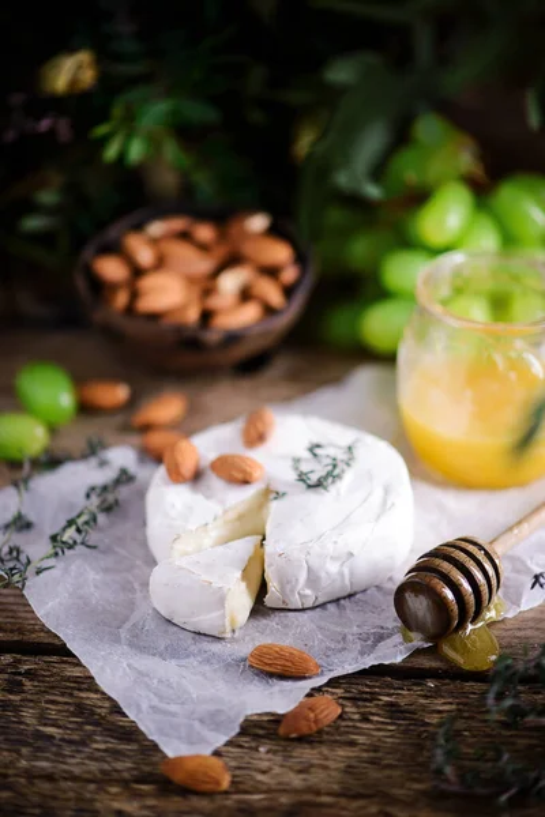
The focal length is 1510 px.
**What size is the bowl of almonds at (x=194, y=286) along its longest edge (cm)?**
Around 9.7 cm, longest side.

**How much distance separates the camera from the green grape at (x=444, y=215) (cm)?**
60.8 cm, roughly.

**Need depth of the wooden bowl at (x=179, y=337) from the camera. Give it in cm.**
Estimated at 60.9 cm.

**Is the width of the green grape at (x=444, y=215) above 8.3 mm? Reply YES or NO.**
YES

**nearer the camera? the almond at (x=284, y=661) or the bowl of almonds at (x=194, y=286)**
The almond is nearer the lens.

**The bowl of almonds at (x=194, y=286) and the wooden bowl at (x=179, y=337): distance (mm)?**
About 26 mm, straight-line.

